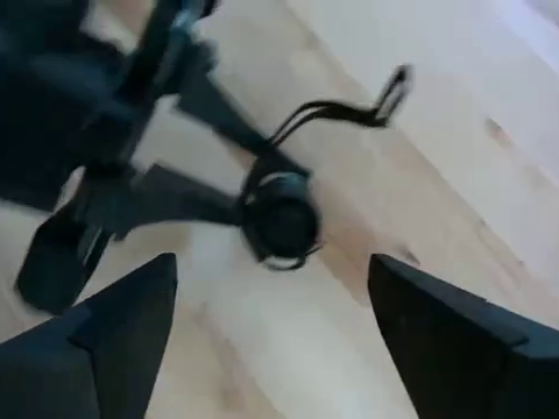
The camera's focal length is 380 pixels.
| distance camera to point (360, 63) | 25.1 centimeters |
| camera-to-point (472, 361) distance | 7.0 centimeters |
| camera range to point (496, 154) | 24.9 centimeters |
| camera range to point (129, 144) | 15.7 centimeters |
